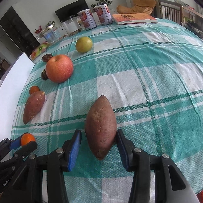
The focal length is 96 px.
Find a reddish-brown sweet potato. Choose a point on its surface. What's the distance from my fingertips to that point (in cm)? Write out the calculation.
Where the fingertips would meet: at (98, 134), depth ≈ 12.9 cm
Reddish-brown sweet potato: at (101, 127), depth ≈ 10.3 cm
Forward = object depth − fingertip depth = 10.3 − 12.9 = -2.6 cm
Right of the fingertips ≈ 0.2 cm
Down from the fingertips ≈ -1.5 cm
Distance = √(forward² + right² + down²) = √((-2.6)² + 0.2² + (-1.5)²) = 3.0 cm
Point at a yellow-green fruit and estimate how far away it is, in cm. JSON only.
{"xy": [84, 44], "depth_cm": 21.9}
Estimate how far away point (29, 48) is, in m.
2.11
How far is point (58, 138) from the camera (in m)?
0.15
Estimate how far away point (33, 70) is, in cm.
35.5
